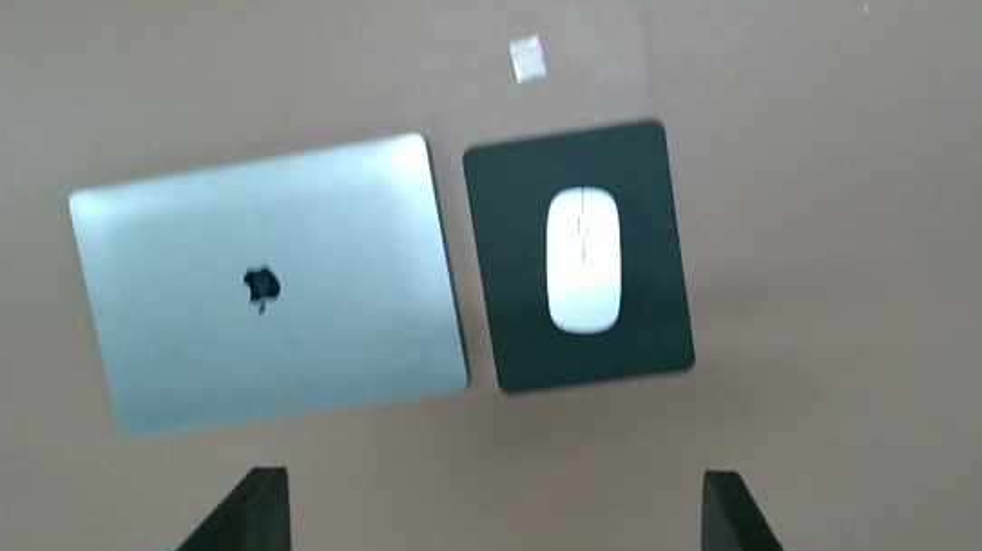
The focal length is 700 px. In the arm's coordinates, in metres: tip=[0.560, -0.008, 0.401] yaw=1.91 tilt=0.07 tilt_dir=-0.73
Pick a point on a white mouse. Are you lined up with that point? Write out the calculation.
White mouse: pixel (582, 240)
Spot straight below the gripper: (559, 240)
Gap right in the image ~ 0.017 m
Gap up in the image ~ 0.000 m
Image right, in the arm's axes = (cos(yaw), sin(yaw)) = (cos(1.91), sin(1.91)) = (-0.333, 0.943)
Image up, in the arm's axes = (-sin(yaw), cos(yaw)) = (-0.943, -0.333)
Move = gap right * image right + gap up * image up = 0.017 * (-0.333, 0.943) + 0.000 * (-0.943, -0.333) = (-0.006, 0.016) m
Target = tip + move = (0.560, -0.008) + (-0.006, 0.016) = (0.554, 0.008) m
Length of the move = sqrt((-0.006)**2 + 0.016**2) = 0.017 m
Lined up (within 0.02 m)? 0.017 < 0.02, so yes
